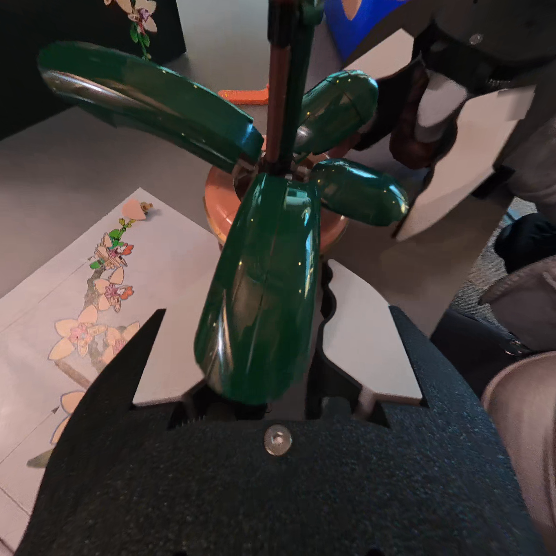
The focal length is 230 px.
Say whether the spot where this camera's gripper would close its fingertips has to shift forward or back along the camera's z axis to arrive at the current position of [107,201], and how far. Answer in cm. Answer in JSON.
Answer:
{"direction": "forward", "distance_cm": 4.7}

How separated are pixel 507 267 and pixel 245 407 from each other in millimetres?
350

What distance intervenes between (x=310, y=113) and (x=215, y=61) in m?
0.26

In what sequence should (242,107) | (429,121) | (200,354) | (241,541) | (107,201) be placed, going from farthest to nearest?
1. (242,107)
2. (107,201)
3. (429,121)
4. (200,354)
5. (241,541)

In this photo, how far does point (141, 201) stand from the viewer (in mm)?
194

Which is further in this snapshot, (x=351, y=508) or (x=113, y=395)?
(x=113, y=395)

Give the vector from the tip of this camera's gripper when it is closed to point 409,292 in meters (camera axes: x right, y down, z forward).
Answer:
(0.106, 0.021, 0.043)

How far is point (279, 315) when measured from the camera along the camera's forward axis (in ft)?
0.20

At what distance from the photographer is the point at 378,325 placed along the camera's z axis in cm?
8.3

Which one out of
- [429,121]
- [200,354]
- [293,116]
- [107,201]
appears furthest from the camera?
[107,201]

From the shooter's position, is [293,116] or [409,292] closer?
[293,116]

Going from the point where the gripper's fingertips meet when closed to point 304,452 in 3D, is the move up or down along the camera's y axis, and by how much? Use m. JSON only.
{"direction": "down", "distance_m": 0.044}

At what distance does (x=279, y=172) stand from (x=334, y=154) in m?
0.10

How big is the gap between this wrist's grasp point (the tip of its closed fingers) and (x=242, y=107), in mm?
207

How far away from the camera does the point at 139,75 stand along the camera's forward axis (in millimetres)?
87

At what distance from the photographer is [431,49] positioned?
0.13m

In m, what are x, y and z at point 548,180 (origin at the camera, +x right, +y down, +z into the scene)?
(0.237, -0.085, 0.204)

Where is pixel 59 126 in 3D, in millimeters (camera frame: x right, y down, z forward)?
(-201, -139, 214)

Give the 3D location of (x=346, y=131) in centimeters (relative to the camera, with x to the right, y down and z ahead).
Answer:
(3.3, -7.0, 11.1)

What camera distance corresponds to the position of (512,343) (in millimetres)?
295

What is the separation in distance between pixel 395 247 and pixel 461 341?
190 mm

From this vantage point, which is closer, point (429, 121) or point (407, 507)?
point (407, 507)

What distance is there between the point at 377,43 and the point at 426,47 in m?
0.03

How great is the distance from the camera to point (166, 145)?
0.22 meters

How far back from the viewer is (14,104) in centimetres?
19.4

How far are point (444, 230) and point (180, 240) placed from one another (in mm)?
232

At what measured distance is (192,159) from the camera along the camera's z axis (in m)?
0.22
